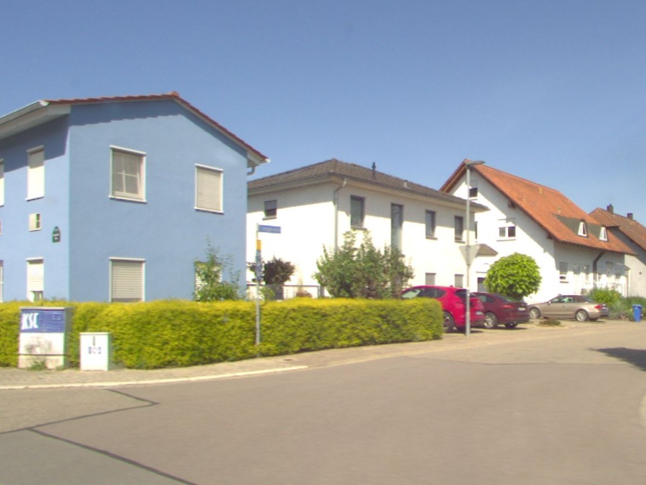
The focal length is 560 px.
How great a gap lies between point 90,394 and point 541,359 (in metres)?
8.82

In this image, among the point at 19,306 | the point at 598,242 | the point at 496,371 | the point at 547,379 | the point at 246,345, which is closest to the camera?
the point at 547,379

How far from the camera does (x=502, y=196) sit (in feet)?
119

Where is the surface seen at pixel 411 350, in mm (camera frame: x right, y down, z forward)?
(2332, 2721, 14484)

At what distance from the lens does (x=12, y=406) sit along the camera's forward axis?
7.89 metres

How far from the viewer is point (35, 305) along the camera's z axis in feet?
45.1

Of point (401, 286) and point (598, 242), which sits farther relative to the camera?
point (598, 242)

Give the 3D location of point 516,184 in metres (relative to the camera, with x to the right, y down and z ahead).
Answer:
(15.00, -4.37, 42.29)

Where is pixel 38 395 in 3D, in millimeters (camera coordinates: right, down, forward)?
(-4063, 2143, 8633)

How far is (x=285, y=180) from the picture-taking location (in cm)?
2735

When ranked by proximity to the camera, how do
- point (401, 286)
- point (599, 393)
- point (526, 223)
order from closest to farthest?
point (599, 393)
point (401, 286)
point (526, 223)

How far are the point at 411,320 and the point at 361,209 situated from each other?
888 cm

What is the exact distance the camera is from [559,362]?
37.5 feet

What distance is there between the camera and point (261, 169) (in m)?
19.2

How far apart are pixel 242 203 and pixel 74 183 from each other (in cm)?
512

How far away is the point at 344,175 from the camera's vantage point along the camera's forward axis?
24.0m

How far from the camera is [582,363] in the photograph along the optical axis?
1137 cm

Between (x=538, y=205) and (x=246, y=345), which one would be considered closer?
(x=246, y=345)

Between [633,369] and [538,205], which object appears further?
[538,205]

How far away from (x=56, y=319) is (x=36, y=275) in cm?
565

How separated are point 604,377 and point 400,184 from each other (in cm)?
2070

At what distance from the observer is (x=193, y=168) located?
56.7 ft

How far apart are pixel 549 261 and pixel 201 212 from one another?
24.5 metres
